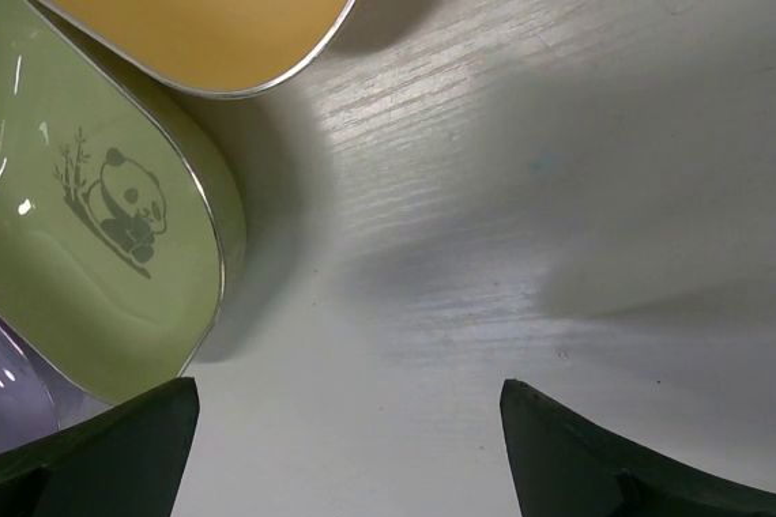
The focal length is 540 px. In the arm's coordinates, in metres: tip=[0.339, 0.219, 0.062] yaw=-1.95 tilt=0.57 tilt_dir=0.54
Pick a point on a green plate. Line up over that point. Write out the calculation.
Green plate: at (70, 259)
Going straight down, the gripper lands at: (412, 317)
Error right in the image ≈ -0.168 m
Error up in the image ≈ -0.009 m (measured parallel to the ground, though from here the point appears above the landing spot)
Image right, in the arm's axes = (cos(yaw), sin(yaw)) = (cos(-1.95), sin(-1.95)) = (-0.370, -0.929)
Image up, in the arm's axes = (-sin(yaw), cos(yaw)) = (0.929, -0.370)
Move = error right × image right + error up × image up = -0.168 × (-0.370, -0.929) + (-0.009) × (0.929, -0.370) = (0.054, 0.159) m
New position = tip + move = (0.339, 0.219) + (0.054, 0.159) = (0.393, 0.378) m
Distance to move = √(0.054² + 0.159²) = 0.168 m
Lined up to begin with (within 0.02 m)? 0.168 ≥ 0.02, so no
